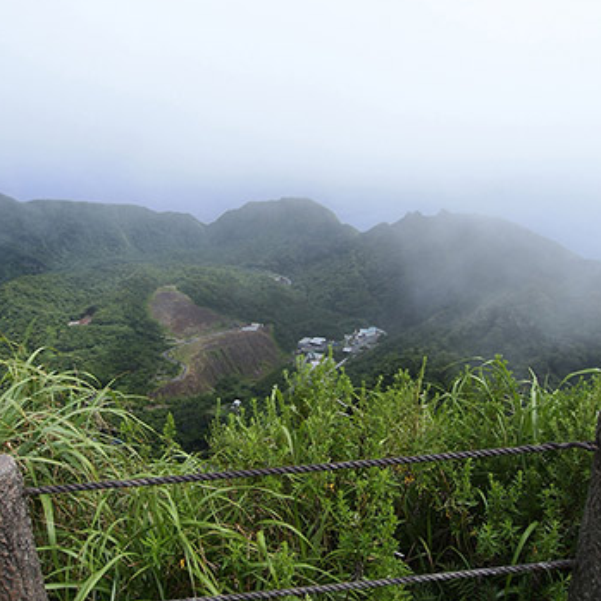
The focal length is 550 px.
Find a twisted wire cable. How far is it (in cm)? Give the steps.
Location: (315, 467)
Endpoints: (26, 493), (594, 446)
Size in the image = √((594 - 26)² + (493 - 446)²) = 570 px
Real size ≈ 154.8 cm
Depth = focal length · real size / size in the image = 550 · 154.8 / 570 = 149.4 cm
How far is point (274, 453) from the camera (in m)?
1.660
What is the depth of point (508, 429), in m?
1.666
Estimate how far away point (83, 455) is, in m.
1.626
